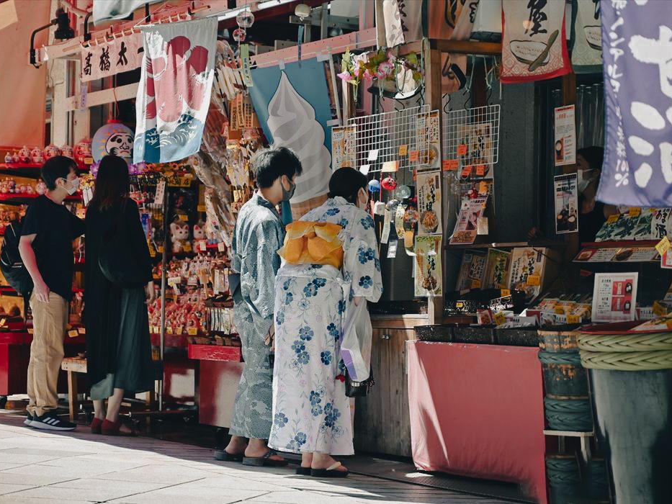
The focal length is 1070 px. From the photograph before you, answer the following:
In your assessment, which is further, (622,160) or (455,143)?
(455,143)

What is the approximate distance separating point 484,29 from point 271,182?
1.77m

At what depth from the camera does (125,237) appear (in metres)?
8.71

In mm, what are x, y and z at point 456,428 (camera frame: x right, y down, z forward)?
(772, 1131, 6896)

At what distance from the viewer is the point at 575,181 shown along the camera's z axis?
24.7 ft

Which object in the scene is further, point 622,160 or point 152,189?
point 152,189

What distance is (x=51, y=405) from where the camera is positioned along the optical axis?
9.23 m

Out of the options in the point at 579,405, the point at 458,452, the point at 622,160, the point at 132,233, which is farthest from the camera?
the point at 132,233

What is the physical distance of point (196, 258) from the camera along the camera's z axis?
992cm

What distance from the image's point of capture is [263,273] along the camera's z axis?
7.37 meters

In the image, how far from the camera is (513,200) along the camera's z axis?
8569 millimetres

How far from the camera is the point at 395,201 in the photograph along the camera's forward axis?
7716 mm

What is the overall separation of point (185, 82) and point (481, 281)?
2891mm

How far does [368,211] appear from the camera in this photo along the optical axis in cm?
839

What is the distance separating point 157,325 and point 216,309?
37.4 inches

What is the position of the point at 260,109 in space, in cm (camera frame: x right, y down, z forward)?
(-62, -117, 871)

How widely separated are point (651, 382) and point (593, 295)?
59.2 inches

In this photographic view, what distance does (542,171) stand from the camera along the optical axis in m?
8.54

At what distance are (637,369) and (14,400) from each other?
25.1 ft

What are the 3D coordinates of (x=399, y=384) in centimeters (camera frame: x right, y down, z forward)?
(46, 96, 779)

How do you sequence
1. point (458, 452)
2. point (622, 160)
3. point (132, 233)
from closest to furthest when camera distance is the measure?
1. point (622, 160)
2. point (458, 452)
3. point (132, 233)

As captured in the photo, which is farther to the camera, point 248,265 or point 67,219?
point 67,219

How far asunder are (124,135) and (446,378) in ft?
15.8
